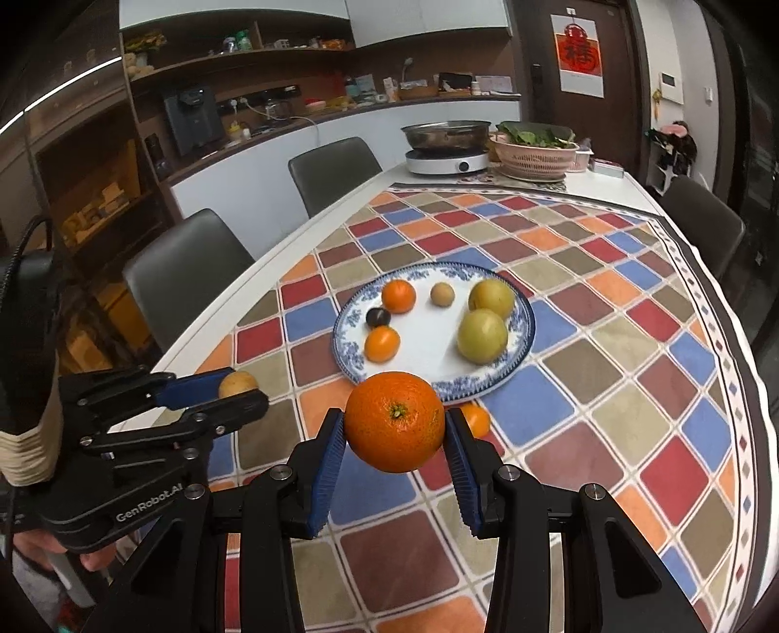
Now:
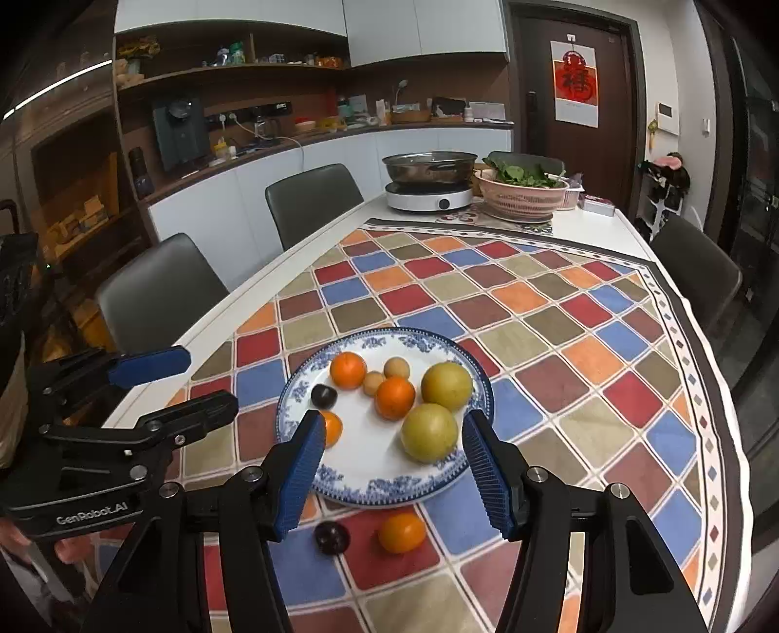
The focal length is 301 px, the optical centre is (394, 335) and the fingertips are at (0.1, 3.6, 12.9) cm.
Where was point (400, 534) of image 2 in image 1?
[466, 425]
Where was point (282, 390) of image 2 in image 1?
[335, 320]
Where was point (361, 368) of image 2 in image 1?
[411, 293]
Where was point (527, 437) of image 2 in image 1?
[565, 345]
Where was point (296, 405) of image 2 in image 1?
[351, 330]
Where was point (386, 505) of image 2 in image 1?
[450, 401]
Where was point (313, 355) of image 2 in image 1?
[361, 289]
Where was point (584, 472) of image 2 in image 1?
[619, 374]
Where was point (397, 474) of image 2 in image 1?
[456, 375]
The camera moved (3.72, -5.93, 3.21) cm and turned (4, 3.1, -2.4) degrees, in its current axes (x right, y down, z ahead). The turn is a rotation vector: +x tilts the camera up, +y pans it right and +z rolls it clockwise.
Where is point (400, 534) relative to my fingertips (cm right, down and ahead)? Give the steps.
Same point in image 1: (466, 425)
Lens distortion: too large to triangulate
Estimated depth ≈ 17.9 cm
Right of the camera ≈ 0.4 cm
Down from the camera ≈ 14.0 cm
Offset = (right, down, depth) - fingertips = (0.4, 14.0, 17.9) - (0.1, 3.6, 12.9) = (0.3, 10.4, 5.0) cm
Between the fingers? no
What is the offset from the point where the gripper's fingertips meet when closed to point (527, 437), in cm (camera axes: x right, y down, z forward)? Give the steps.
Same point in image 1: (565, 345)
Lens distortion: too large to triangulate
Estimated depth ≈ 25.2 cm
Right of the camera ≈ 12.5 cm
Down from the camera ≈ 9.6 cm
Offset = (right, down, depth) - fingertips = (12.5, 9.6, 25.2) - (0.1, 3.6, 12.9) = (12.4, 6.0, 12.3) cm
Between the fingers? no
